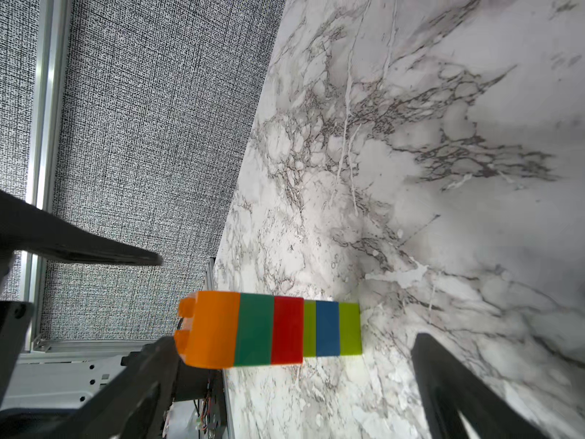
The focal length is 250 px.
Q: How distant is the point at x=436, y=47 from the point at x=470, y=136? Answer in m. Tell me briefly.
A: The real-world distance between the point at x=470, y=136 and the point at x=436, y=47 is approximately 0.071 meters.
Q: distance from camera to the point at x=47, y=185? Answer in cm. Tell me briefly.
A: From where the picture was taken, the point at x=47, y=185 is about 53.0 centimeters away.
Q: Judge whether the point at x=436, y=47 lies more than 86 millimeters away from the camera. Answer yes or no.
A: Yes
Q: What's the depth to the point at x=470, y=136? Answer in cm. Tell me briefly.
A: The range from the camera to the point at x=470, y=136 is 13.3 centimeters.
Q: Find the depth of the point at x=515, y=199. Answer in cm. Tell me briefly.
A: The point at x=515, y=199 has a depth from the camera of 11.1 centimeters.
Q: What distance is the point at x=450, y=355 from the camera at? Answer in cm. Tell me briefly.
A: The distance between the lens and the point at x=450, y=355 is 8.0 centimeters.
